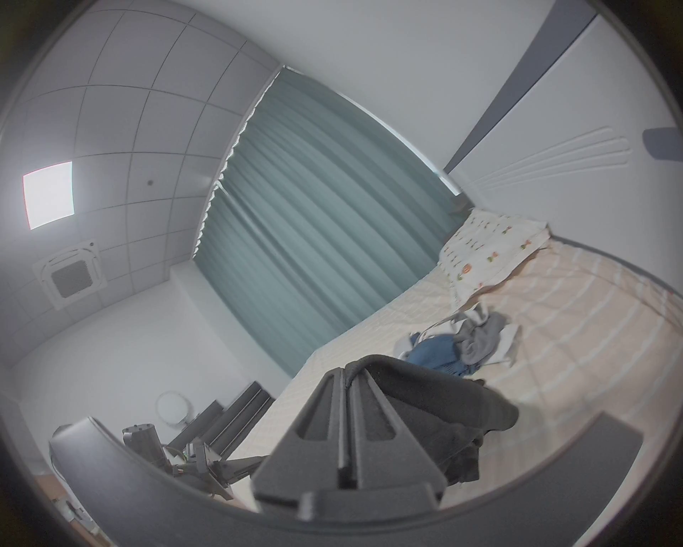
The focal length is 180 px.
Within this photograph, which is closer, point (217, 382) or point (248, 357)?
point (217, 382)

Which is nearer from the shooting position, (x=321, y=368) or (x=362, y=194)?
(x=321, y=368)

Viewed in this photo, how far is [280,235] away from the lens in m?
1.951

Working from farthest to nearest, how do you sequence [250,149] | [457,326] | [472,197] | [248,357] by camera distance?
[248,357]
[250,149]
[472,197]
[457,326]

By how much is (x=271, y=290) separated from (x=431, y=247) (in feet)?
6.245

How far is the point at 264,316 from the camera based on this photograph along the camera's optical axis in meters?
2.506

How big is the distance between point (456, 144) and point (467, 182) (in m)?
0.260

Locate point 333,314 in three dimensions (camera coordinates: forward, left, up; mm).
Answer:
(2048, 85, -460)

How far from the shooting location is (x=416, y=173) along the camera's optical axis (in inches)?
52.14

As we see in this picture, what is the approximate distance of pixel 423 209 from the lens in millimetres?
1399

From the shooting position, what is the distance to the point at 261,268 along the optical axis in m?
2.217

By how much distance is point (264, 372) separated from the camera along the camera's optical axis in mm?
2592

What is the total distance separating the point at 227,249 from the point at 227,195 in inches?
29.21

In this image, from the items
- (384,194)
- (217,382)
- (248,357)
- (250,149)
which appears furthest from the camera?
(248,357)

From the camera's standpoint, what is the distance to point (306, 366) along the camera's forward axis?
1606 millimetres

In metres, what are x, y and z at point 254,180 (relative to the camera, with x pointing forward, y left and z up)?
(1.849, 0.992, 1.067)

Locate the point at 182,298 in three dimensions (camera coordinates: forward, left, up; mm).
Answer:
(2446, 2621, -410)

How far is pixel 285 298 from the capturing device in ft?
7.319

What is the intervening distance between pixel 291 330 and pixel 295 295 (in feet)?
1.939

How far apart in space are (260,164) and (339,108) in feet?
3.335

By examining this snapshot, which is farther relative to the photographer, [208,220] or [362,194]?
[208,220]

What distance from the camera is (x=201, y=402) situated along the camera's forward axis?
1.855 meters

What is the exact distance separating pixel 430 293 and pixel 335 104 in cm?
177.5
